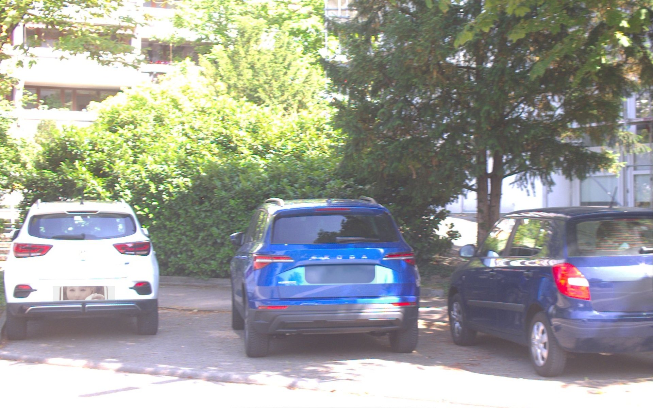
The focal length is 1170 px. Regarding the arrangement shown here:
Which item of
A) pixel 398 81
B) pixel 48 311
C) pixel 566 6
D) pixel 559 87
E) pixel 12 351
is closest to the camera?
pixel 12 351

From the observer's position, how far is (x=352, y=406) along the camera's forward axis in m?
9.14

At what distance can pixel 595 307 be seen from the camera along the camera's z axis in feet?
32.3

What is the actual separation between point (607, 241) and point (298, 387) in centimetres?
294

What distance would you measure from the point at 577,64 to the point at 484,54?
1.29 metres

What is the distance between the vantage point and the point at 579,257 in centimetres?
993

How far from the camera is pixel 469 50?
1560 centimetres

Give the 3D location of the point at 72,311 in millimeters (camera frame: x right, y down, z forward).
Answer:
(-2856, 1261, 13246)

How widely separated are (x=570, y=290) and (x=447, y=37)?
6.05m

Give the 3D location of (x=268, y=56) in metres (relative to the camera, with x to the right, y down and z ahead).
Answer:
(-2.15, -5.45, 44.68)

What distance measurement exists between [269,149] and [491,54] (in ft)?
26.5

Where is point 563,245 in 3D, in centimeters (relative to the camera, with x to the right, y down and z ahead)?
(210, 40, 1026)

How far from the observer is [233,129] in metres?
23.7

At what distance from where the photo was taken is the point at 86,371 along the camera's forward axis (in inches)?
441

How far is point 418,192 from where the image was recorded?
1830 cm

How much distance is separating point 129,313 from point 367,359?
12.2 ft

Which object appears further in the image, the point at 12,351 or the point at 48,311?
the point at 48,311

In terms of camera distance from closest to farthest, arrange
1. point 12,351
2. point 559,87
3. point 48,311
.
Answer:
point 12,351 → point 48,311 → point 559,87

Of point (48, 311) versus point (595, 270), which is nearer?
point (595, 270)

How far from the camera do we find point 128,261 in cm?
1336

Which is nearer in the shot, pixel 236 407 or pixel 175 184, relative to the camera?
pixel 236 407

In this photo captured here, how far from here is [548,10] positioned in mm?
15457

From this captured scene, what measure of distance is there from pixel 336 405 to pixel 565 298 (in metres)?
2.22
